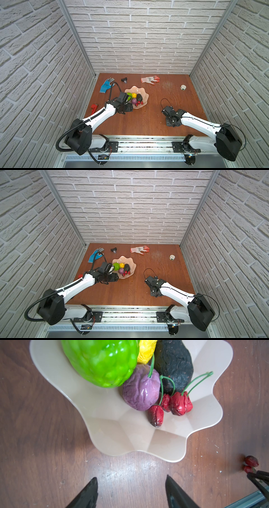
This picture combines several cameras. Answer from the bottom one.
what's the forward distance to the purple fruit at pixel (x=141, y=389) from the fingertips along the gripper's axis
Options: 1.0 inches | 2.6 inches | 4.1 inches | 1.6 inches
2.6 inches
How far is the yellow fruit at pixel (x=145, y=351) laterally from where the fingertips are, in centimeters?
2.0 centimeters right
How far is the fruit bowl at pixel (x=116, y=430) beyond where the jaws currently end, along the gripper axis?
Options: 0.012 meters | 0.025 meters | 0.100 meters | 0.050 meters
0.050 meters
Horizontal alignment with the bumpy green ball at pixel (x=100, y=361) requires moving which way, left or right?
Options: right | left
left
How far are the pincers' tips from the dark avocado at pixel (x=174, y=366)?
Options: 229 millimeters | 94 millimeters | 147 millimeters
147 millimeters
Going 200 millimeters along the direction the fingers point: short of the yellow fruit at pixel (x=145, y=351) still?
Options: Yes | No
No
